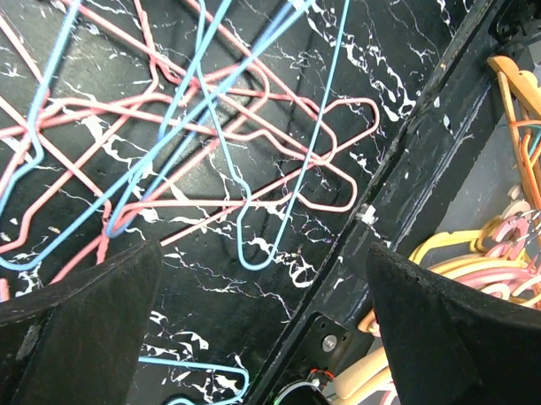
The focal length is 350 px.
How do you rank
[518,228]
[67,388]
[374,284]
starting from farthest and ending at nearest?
1. [518,228]
2. [374,284]
3. [67,388]

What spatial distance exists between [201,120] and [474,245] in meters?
0.432

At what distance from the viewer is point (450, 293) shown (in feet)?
0.297

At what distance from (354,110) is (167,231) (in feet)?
0.713

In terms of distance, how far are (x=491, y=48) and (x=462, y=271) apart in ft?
0.948

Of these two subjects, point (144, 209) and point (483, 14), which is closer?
point (144, 209)

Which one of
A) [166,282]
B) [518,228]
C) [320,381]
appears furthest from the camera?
[518,228]

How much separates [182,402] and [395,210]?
304 mm

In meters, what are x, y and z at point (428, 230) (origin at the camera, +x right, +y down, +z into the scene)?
(0.202, 0.036, 0.442)

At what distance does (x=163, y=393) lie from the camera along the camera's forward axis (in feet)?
0.986

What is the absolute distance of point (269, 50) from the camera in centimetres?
29.7

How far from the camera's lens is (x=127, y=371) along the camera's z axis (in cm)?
11.5

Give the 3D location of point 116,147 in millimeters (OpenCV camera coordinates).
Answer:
(-112, -40, 251)

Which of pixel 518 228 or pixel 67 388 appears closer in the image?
pixel 67 388

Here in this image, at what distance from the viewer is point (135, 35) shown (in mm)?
244

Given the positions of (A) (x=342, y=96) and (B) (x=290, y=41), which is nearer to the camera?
(B) (x=290, y=41)

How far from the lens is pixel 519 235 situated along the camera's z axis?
49.3cm

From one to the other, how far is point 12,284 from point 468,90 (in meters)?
0.517

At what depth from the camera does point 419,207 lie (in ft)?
1.391

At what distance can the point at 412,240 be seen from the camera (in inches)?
16.88

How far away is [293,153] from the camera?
32.6cm

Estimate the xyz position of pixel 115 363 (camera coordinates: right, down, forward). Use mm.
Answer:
(-48, 50, 105)

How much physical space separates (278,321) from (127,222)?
18.0cm
